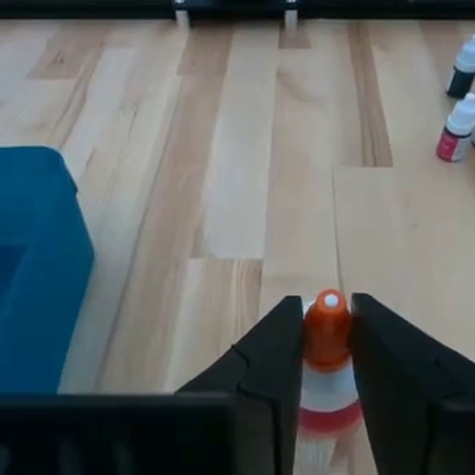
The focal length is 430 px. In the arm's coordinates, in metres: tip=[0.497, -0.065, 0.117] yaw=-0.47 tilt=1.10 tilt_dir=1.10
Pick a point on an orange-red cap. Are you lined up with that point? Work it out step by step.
Orange-red cap: pixel (327, 325)
Going straight down, the gripper lands at: (330, 315)
Offset right in the image ≈ -0.001 m
Offset up in the image ≈ -0.007 m
Image right, in the arm's axes = (cos(yaw), sin(yaw)) = (cos(-0.47), sin(-0.47)) = (0.892, -0.453)
Image up, in the arm's axes = (-sin(yaw), cos(yaw)) = (0.453, 0.892)
Move = offset right × image right + offset up × image up = -0.001 × (0.892, -0.453) + (-0.007) × (0.453, 0.892) = (-0.004, -0.006) m
Target = tip + move = (0.497, -0.065) + (-0.004, -0.006) = (0.493, -0.071) m
Length of the move = √((-0.004)² + (-0.006)²) = 0.007 m
Lined up (within 0.02 m)? 0.007 < 0.02, so yes
